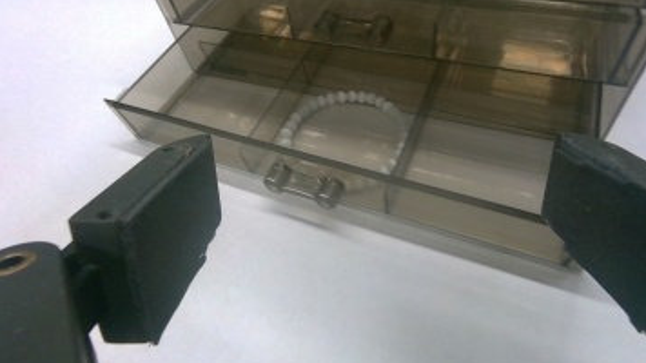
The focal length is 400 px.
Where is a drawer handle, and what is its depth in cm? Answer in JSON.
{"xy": [332, 26], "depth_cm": 17.9}
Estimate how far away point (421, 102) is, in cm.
21.6
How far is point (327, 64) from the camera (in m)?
0.24
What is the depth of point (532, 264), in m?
0.15
